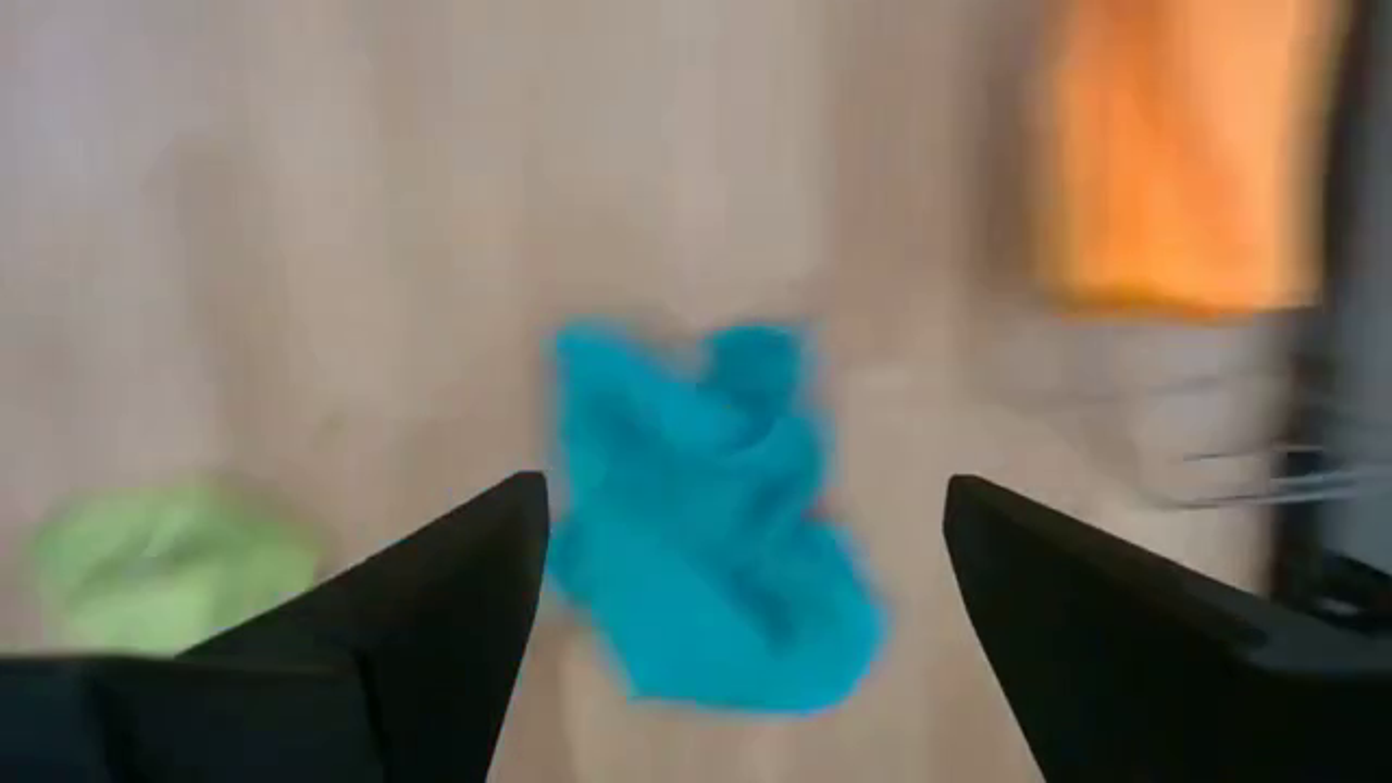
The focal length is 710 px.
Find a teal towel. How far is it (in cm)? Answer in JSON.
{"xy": [703, 566], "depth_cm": 31.2}
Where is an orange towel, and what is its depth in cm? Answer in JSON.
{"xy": [1190, 79], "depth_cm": 23.8}
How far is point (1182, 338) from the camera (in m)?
0.351
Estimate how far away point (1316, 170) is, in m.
0.323
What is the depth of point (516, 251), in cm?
30.9
